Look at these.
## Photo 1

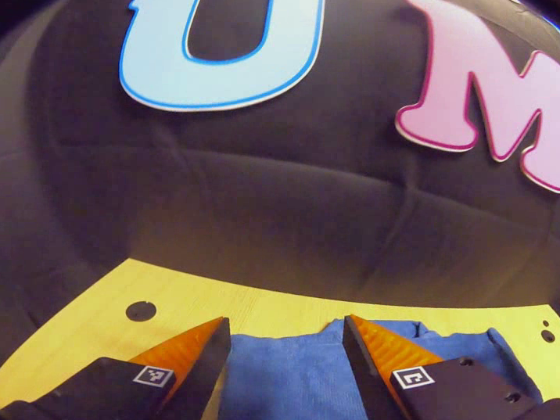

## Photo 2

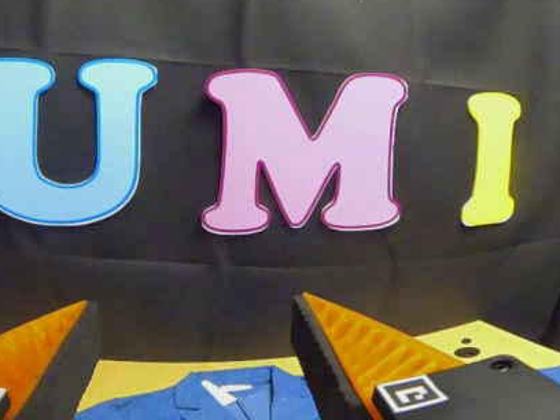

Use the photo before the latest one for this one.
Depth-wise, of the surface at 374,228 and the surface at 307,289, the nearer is the surface at 374,228.
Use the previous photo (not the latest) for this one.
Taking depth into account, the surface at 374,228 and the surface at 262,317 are 23.1 centimeters apart.
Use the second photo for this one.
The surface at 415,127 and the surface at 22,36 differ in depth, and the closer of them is the surface at 22,36.
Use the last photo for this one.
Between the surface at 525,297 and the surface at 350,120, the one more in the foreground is the surface at 350,120.
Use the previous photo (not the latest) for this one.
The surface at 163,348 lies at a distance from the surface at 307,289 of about 33.4 centimeters.
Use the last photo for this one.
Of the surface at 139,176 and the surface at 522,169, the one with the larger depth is the surface at 522,169.
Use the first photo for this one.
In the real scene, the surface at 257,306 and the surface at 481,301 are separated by 43.7 centimeters, point to point.
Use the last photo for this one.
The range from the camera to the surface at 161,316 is 72.9 centimeters.
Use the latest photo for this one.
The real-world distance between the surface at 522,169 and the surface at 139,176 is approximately 74.4 centimeters.
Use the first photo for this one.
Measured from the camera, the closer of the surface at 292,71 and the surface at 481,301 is the surface at 292,71.
